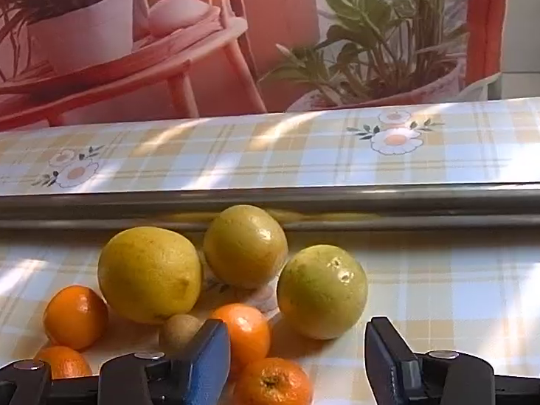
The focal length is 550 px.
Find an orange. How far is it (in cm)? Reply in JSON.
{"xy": [273, 394], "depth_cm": 23.8}
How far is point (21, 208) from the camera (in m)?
0.385
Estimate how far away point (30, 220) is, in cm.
38.4
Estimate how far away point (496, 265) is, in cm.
30.3
